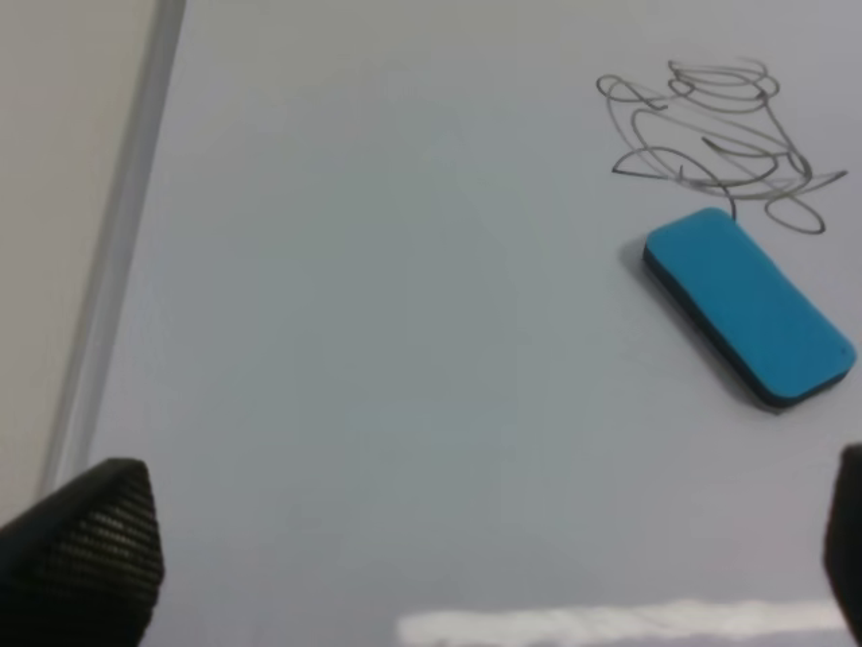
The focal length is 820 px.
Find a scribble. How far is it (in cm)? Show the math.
Location: (707, 101)
Endpoints: (596, 81), (841, 177)
Size in pixels = √((841 - 596)² + (177 - 81)²) = 263 px
True size ≈ 14.5 cm
Distance from the camera = focal length × true size / size in pixels = 820 × 14.5 / 263 = 45.2 cm
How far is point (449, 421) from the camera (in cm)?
36.7
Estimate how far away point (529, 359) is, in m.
0.39
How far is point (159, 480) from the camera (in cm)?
35.3
